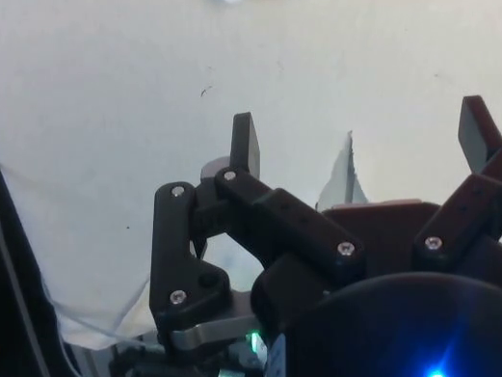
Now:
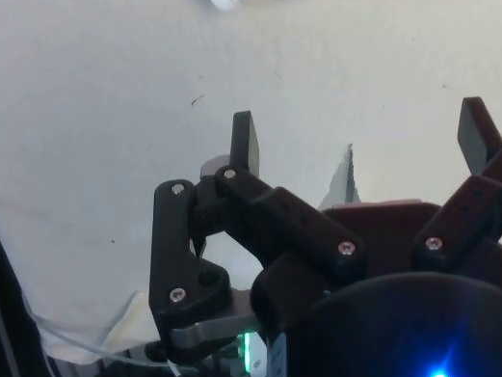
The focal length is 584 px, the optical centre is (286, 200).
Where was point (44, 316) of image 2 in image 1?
[62, 302]
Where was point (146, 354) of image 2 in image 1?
[158, 340]
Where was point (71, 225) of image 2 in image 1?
[89, 211]
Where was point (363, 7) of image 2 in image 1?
[359, 0]
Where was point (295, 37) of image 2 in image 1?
[296, 29]
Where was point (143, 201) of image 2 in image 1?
[155, 187]
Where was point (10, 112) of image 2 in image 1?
[33, 102]
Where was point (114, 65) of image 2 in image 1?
[129, 56]
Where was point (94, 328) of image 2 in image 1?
[109, 313]
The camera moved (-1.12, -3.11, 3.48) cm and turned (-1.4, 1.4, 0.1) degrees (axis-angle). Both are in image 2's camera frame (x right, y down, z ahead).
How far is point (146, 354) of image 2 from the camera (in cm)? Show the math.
Match in image 1: (158, 340)
Lens distortion: small
Corrected for the turn = (158, 340) rotated by (1.4, -1.4, -0.1) degrees = (144, 326)
Shift in y = 326 - 354 = -28 px
Pixels from centre = 326 - 200 = 126 px
Depth = (focal length * move down - pixels from centre * move ahead) / shift = (584 * (-3.11) - 126 * 3.48) / (-28) = (-1816.24 - 438.48) / (-28) = -2254.72 / (-28) = 80.5 cm
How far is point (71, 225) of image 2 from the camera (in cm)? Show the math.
Match in image 1: (89, 211)
Lens distortion: small
Corrected for the turn = (89, 211) rotated by (1.4, -1.4, -0.1) degrees = (73, 197)
Shift in y = 197 - 225 = -28 px
Pixels from centre = 197 - 200 = -3 px
Depth = (focal length * move down - pixels from centre * move ahead) / shift = (584 * (-3.11) - (-3) * 3.48) / (-28) = (-1816.24 - (-10.44)) / (-28) = -1805.8 / (-28) = 64.5 cm
